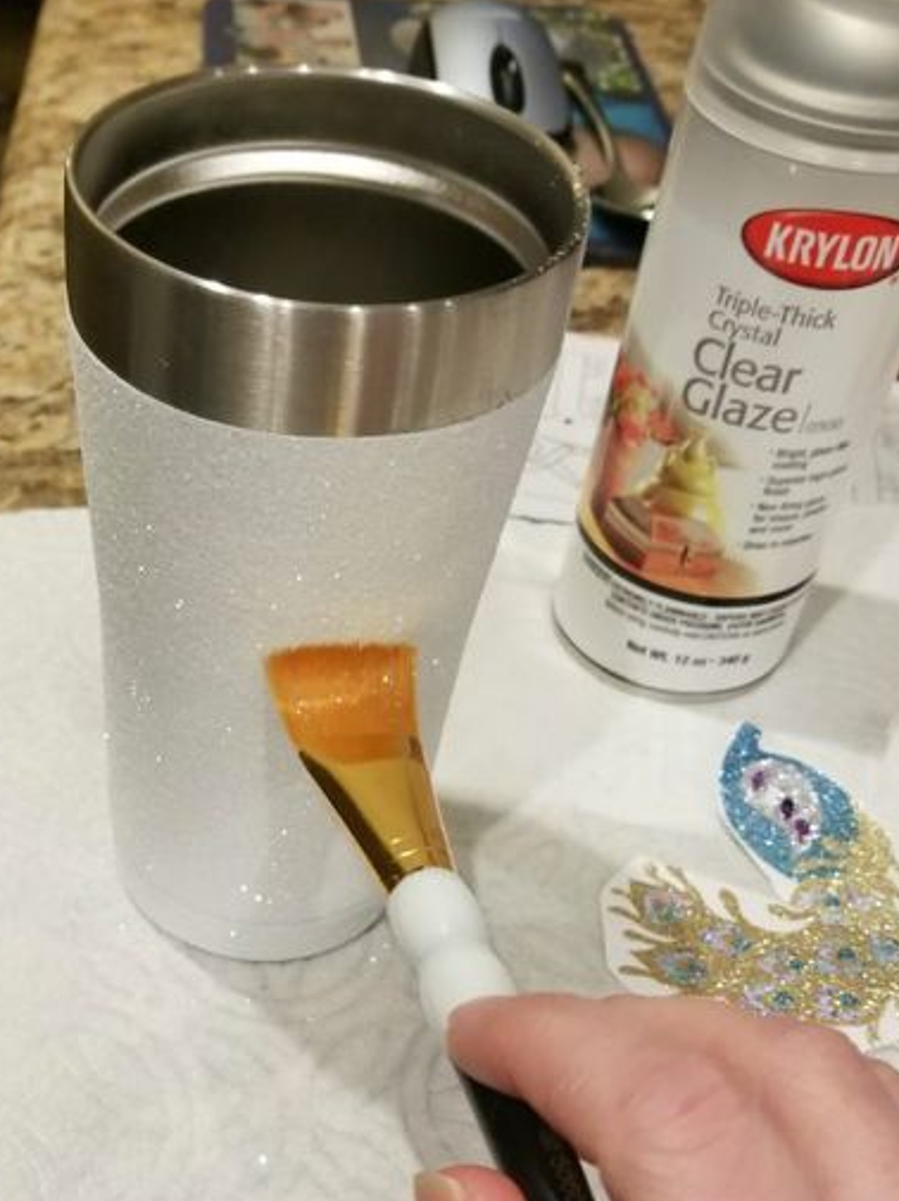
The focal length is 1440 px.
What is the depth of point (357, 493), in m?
0.292
